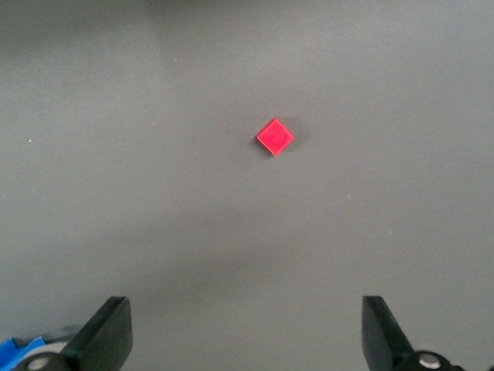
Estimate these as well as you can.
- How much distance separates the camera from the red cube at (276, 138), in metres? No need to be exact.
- Seen from the camera, the red cube at (276, 138) lies at a depth of 0.54 m.
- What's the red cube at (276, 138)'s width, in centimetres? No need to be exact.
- The real width of the red cube at (276, 138) is roughly 4 cm.
